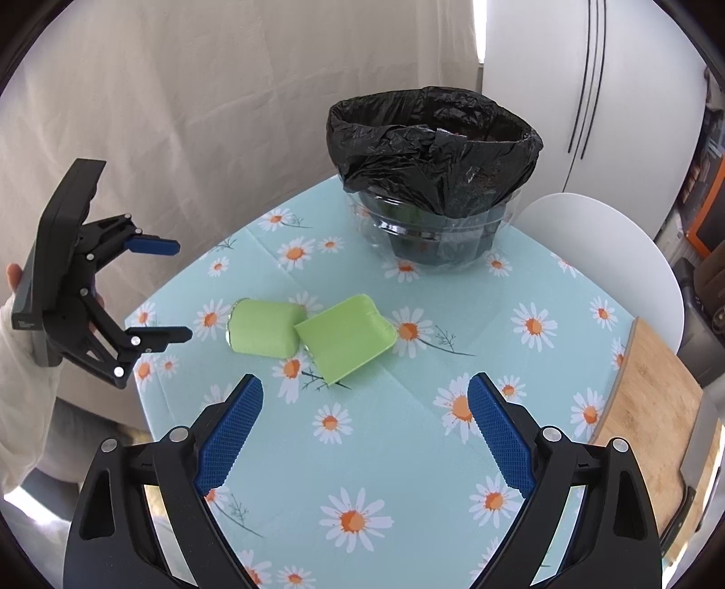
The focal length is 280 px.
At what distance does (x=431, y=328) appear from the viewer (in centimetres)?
30.4

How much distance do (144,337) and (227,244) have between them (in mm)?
313

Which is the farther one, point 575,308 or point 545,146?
point 545,146

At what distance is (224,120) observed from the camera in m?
0.461

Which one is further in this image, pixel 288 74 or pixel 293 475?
pixel 288 74

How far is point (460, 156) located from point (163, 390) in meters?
0.420

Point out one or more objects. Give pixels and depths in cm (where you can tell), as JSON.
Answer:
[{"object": "black trash bag", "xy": [431, 150], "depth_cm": 18.7}, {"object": "wooden cutting board", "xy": [648, 403]}, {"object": "white chair", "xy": [603, 254]}]

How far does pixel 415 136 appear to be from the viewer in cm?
18.5

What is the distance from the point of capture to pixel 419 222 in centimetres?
26.3

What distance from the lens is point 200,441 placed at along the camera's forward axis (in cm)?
6.8

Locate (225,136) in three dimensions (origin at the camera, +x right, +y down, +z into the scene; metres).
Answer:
(-0.302, -0.366, 0.487)

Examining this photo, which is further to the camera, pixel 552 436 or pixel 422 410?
pixel 422 410

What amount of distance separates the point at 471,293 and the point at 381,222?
0.141 meters

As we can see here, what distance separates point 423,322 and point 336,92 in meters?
0.657

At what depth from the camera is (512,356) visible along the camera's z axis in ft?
0.890

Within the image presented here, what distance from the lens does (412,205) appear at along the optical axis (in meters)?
0.246

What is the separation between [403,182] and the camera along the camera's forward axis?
211 millimetres

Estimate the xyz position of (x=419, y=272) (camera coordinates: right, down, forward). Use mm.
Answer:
(74, -37, 353)
